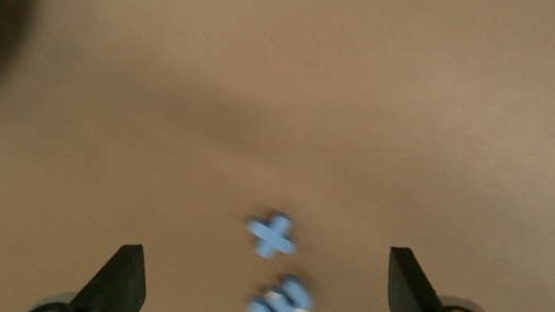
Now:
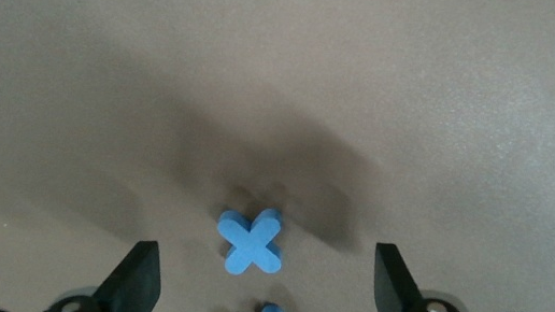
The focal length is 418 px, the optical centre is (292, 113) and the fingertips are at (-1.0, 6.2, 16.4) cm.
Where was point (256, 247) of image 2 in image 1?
[276, 238]
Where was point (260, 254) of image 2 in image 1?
[279, 242]
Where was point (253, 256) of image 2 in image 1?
[275, 244]
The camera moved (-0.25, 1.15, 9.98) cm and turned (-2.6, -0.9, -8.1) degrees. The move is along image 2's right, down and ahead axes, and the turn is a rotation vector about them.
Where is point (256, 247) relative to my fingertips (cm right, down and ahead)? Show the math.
In image 1: (276, 238)
Lens distortion: small
Corrected for the turn = (276, 238) rotated by (2.6, 0.9, 8.1) degrees = (267, 215)
Parallax in y = 215 - 247 = -32 px
Pixels from centre = 215 - 113 = 102 px
Depth = (focal length * move down - pixels from centre * move ahead) / parallax = (418 * 1.15 - 102 * 9.98) / (-32) = (480.7 - 1017.96) / (-32) = -537.26 / (-32) = 16.8 cm
Right of the camera = (x - centre x) * depth / focal length = (256 - 292) * 16.8 / 418 = -1.4 cm
Down from the camera = (y - centre y) * depth / focal length = (247 - 113) * 16.8 / 418 = 5.4 cm
Offset = (right, down, depth) - fingertips = (-1.4, 5.4, 16.8) - (-1.0, 6.2, 16.4) = (-0.4, -0.8, 0.4) cm
Between the fingers? yes
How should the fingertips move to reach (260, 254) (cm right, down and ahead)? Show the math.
In image 1: (279, 242)
Lens distortion: small
Corrected for the turn = (279, 242) rotated by (2.6, 0.9, 8.1) degrees = (269, 219)
Parallax in y = 219 - 254 = -35 px
Pixels from centre = 219 - 113 = 106 px
Depth = (focal length * move down - pixels from centre * move ahead) / parallax = (418 * 1.15 - 106 * 9.98) / (-35) = (480.7 - 1057.88) / (-35) = -577.18 / (-35) = 16.5 cm
Right of the camera = (x - centre x) * depth / focal length = (260 - 292) * 16.5 / 418 = -1.3 cm
Down from the camera = (y - centre y) * depth / focal length = (254 - 113) * 16.5 / 418 = 5.6 cm
Offset = (right, down, depth) - fingertips = (-1.3, 5.6, 16.5) - (-1.0, 6.2, 16.4) = (-0.3, -0.6, 0.1) cm
Between the fingers? yes
